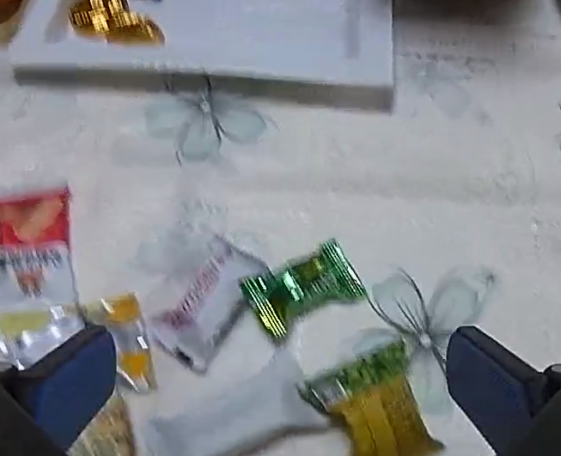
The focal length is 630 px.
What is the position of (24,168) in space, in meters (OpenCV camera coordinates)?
(-0.156, -0.034, 0.367)

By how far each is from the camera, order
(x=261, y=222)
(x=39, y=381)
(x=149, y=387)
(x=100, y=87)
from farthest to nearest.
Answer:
(x=100, y=87)
(x=261, y=222)
(x=149, y=387)
(x=39, y=381)

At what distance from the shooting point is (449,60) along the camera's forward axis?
0.397 metres

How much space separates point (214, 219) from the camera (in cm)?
35.0

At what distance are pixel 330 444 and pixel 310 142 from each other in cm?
17.2

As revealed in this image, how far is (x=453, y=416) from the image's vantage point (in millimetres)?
298

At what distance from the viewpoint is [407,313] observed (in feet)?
1.061

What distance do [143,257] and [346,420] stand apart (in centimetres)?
14.1

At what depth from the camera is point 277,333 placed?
1.010 feet

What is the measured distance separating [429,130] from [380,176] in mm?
46

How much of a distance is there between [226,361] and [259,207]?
8.8cm

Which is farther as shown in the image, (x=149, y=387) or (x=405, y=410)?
(x=149, y=387)

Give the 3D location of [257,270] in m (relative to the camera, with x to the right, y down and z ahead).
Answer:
(-0.012, 0.021, 0.325)

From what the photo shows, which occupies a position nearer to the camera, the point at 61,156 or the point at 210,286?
the point at 210,286

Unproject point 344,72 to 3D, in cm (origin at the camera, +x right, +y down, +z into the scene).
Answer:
(3.8, -9.1, 36.9)

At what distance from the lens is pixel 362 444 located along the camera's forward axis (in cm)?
26.9

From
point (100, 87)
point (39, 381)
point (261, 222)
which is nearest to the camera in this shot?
point (39, 381)

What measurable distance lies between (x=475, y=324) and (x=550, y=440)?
25.6 centimetres

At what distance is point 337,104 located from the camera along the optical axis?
38.4 cm

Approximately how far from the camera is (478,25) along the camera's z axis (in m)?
0.410

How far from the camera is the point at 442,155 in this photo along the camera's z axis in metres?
0.365

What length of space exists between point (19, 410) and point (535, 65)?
1.306 ft

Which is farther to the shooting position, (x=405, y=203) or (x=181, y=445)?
(x=405, y=203)
